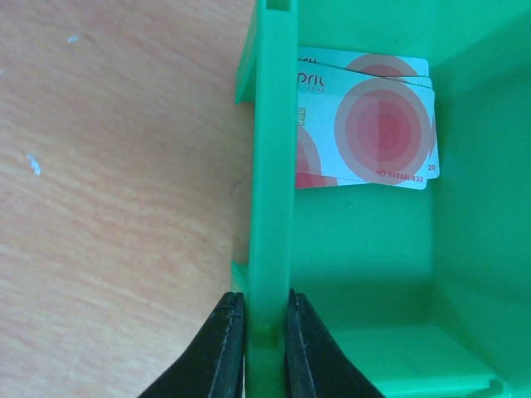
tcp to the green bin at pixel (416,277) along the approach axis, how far Approximately 6.9 cm.
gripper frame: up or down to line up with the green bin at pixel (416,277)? Down.
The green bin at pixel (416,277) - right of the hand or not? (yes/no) Yes.
